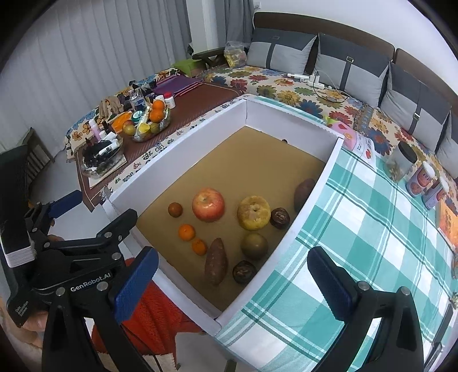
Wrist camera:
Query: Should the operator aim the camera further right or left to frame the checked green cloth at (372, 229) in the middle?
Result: right
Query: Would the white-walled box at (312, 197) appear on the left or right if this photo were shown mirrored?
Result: left
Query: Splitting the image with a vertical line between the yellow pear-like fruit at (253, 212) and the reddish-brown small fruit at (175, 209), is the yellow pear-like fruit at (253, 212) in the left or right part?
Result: right
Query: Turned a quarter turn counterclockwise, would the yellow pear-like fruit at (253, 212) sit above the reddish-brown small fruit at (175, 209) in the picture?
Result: yes
